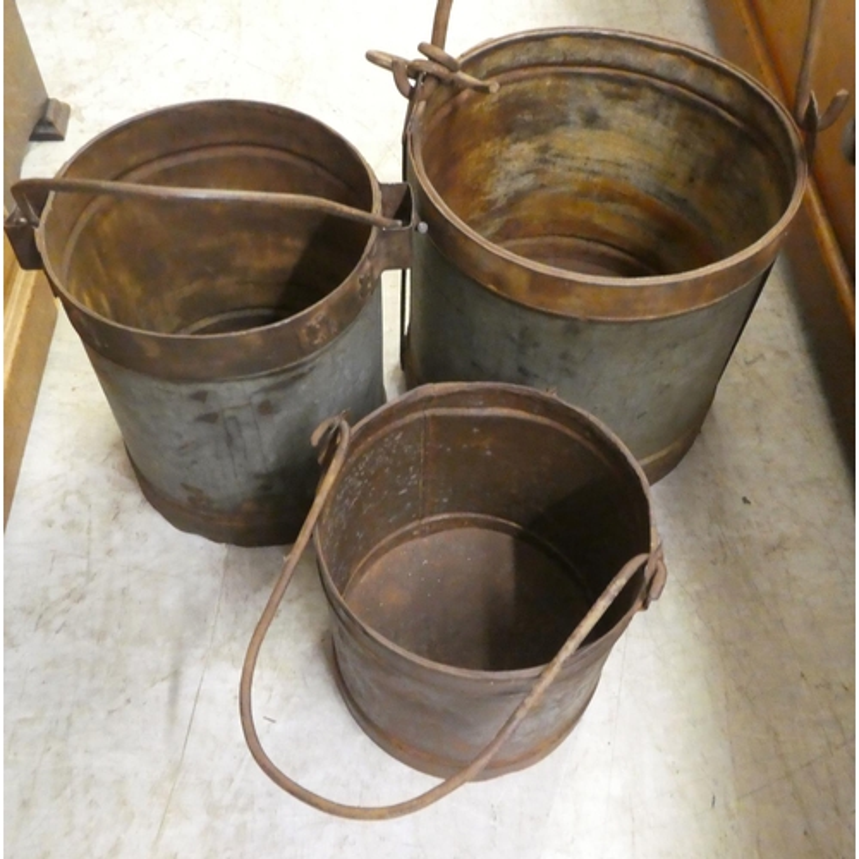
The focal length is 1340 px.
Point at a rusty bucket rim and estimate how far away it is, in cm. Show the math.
Pixel: (586, 279)
Endpoints: (414, 189), (799, 203)
Size in the image = √((799 - 414)² + (203 - 189)²) = 385 px
Real size ≈ 26.5 cm
Distance from the camera = focal length × real size / size in the image = 1340 × 26.5 / 385 = 92.2 cm
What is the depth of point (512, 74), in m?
1.07
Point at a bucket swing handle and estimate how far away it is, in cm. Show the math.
Pixel: (545, 679)
Endpoints: (243, 679), (658, 593)
Size in the image = √((658 - 243)² + (679 - 593)²) = 424 px
Real size ≈ 26.5 cm
Distance from the camera = focal length × real size / size in the image = 1340 × 26.5 / 424 = 83.8 cm
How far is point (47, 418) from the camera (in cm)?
114.7
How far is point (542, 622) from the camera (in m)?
1.01
